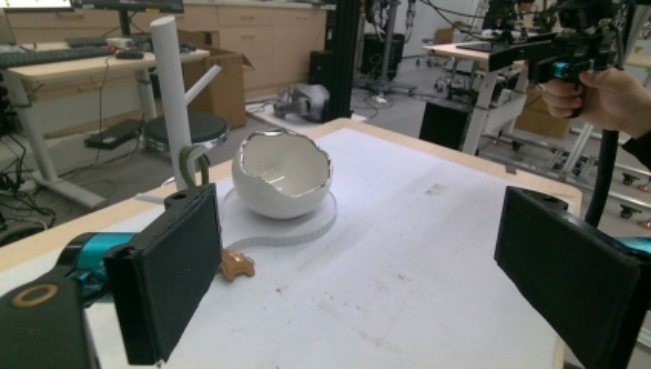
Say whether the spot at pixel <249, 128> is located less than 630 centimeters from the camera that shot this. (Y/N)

Y

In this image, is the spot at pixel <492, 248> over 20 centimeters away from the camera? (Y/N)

Y

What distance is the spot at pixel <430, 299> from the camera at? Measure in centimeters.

37.8 centimeters

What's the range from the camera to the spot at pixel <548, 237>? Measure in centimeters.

7.6 centimeters

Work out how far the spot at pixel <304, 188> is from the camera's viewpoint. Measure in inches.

19.1 inches

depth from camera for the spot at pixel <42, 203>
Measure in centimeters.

155.6 centimeters

